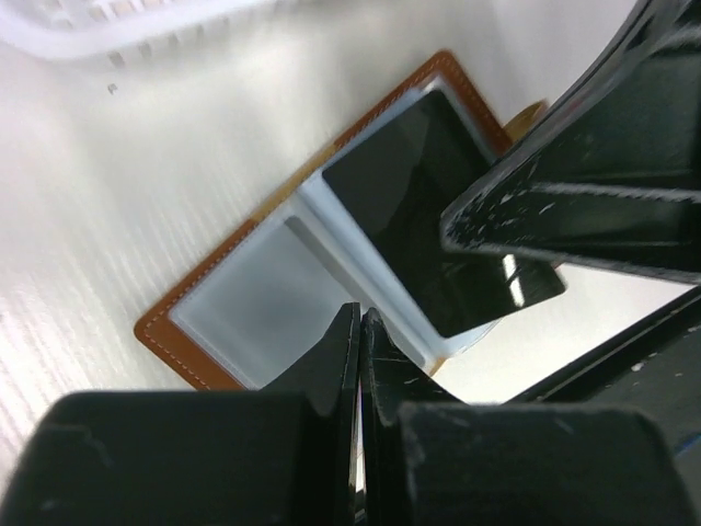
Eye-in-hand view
[request] Give me the range from the camera to the spot at pixel 150,298. Reply in plain English.
[reply] It's about 15.3 cm away.
[request] Could you work out the distance between the spot at pixel 554,374 and the spot at pixel 252,346? Reply in plain English.
[reply] Roughly 15.2 cm.
[request] Identify the one closer to the camera: the spot at pixel 609,243 or the spot at pixel 144,330. Reply in plain English.
[reply] Closer: the spot at pixel 609,243
[request] Less than 9 cm from the camera: is that where the spot at pixel 554,374 is? Yes or no?
[reply] no
